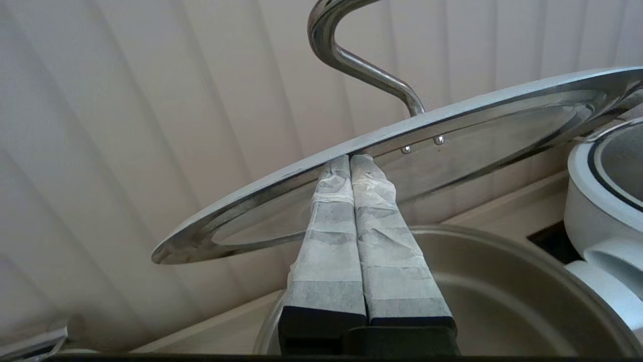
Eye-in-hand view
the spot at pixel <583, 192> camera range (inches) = 14.8
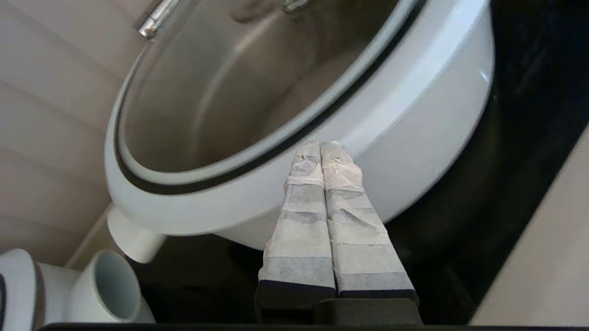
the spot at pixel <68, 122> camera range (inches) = 14.9
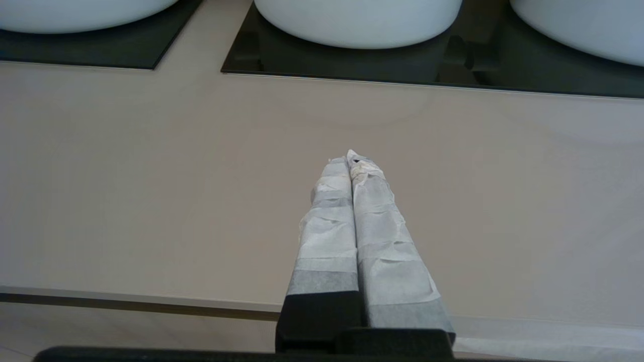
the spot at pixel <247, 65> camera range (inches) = 14.7
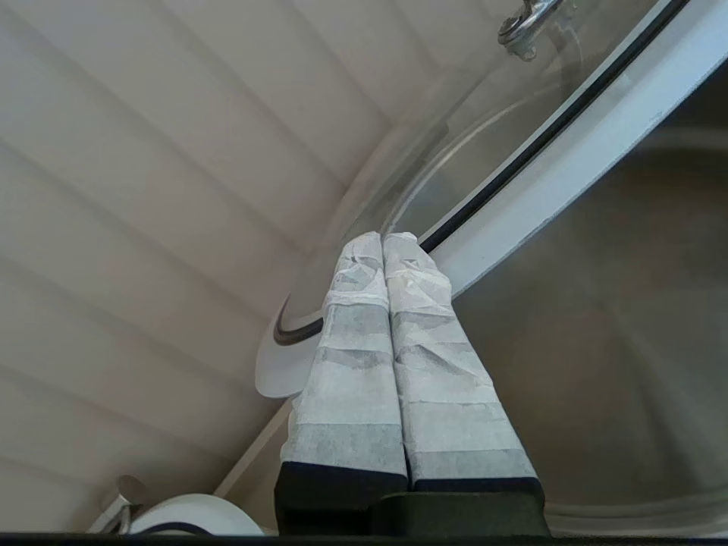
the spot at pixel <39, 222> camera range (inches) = 13.9
